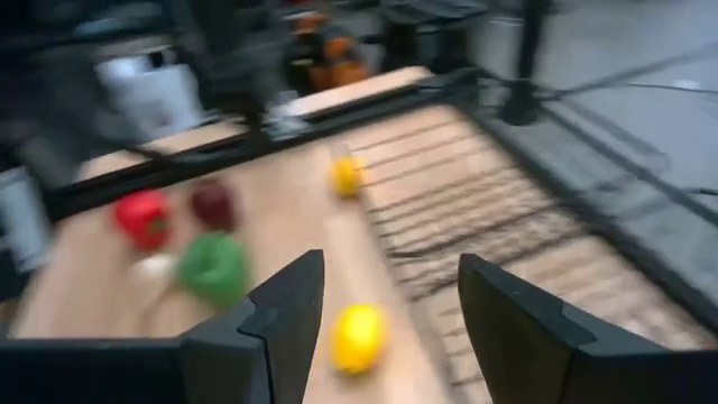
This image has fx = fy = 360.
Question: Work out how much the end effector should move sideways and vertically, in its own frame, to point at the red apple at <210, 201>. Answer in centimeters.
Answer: left: 21.2, then down: 11.0

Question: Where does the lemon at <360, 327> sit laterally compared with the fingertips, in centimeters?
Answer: left: 1.1

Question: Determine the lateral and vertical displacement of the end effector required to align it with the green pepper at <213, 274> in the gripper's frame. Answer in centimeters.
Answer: left: 17.0, then down: 15.2

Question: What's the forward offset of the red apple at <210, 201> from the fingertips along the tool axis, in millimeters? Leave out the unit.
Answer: 357

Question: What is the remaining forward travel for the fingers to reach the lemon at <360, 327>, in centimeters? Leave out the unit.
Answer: 18.4

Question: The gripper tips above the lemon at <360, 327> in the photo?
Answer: yes

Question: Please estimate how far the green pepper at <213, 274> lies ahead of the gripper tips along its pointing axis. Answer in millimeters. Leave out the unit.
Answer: 243

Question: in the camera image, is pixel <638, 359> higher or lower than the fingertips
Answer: lower

